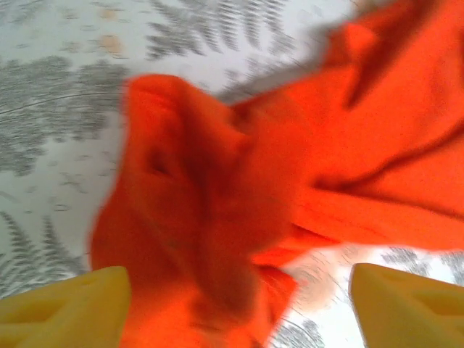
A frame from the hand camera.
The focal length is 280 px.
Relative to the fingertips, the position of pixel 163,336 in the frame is lower.
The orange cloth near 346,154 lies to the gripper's right.
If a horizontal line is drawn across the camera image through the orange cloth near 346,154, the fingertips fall below it.
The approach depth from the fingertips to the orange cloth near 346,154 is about 11.9 centimetres.
